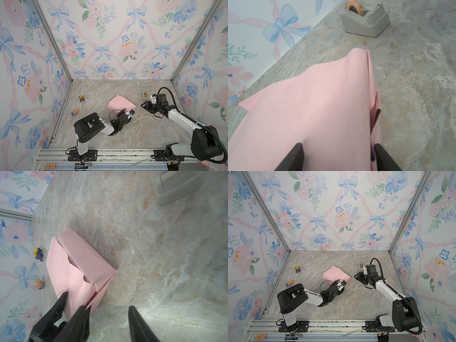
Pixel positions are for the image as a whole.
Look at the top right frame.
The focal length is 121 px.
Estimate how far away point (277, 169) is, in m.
0.068
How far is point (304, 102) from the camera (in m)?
0.127
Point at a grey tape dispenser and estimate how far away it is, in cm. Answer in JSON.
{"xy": [365, 21], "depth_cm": 25.5}
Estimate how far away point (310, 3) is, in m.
0.470
